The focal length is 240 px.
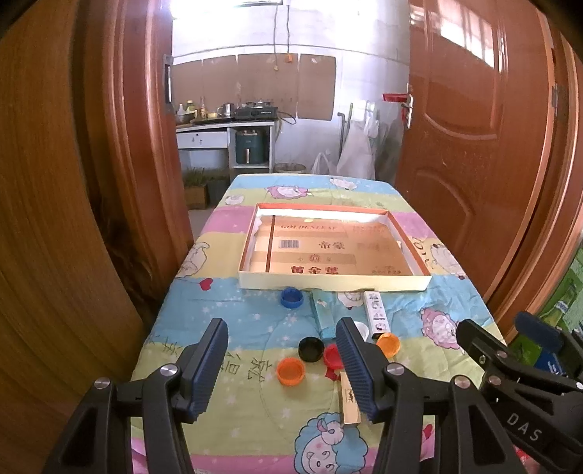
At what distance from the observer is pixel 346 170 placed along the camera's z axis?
1.65 metres

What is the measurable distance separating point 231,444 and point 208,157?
219.1 centimetres

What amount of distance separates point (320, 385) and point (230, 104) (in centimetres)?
228.5

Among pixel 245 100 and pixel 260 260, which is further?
pixel 245 100

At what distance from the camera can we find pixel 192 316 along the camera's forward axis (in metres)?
0.28

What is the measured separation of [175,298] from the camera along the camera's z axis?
311 mm

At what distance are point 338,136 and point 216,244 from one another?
2007mm

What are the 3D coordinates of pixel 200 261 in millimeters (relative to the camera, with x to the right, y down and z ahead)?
(-153, 39, 383)

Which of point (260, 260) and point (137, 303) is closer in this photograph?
point (137, 303)

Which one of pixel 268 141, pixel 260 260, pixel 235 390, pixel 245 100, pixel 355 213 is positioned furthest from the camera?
pixel 245 100

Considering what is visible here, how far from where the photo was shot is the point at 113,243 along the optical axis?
0.827ft

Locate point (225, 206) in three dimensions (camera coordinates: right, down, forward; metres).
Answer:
(-0.158, -0.075, 0.563)

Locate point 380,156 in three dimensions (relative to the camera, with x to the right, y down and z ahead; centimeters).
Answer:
(68.6, -63.3, 169.4)

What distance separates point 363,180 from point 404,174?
1.510 feet

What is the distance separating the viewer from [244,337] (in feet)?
0.88

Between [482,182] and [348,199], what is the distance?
1.528 feet

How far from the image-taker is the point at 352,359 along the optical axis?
8.7cm

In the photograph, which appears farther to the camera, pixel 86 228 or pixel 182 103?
pixel 182 103

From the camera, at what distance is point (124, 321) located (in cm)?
22.8

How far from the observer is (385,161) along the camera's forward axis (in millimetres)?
1680

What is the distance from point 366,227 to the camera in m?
0.50

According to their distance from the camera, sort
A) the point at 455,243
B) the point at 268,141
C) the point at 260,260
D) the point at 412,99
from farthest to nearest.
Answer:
the point at 268,141 > the point at 412,99 > the point at 455,243 > the point at 260,260

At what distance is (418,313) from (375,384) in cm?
29.4
